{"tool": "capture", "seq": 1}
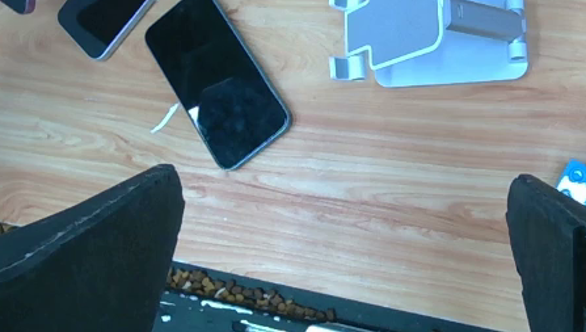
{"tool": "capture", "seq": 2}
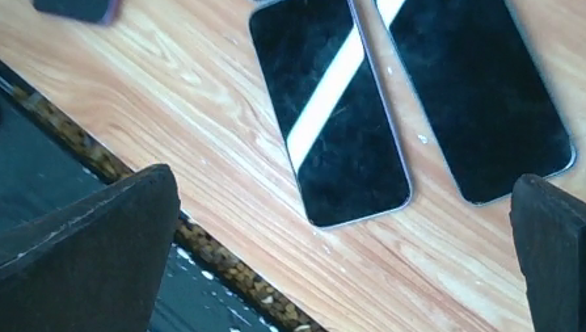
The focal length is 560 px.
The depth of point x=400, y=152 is 33cm.
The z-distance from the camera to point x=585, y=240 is 9cm.
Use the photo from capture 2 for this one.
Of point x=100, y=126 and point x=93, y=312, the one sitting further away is point x=100, y=126.
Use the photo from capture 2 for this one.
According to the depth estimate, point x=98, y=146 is 44cm from the camera.
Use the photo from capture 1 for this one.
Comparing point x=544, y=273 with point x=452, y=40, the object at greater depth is point x=452, y=40.
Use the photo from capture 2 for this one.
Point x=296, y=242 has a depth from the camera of 37cm.
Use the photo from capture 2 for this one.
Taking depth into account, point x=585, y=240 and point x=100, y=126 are 38cm apart.
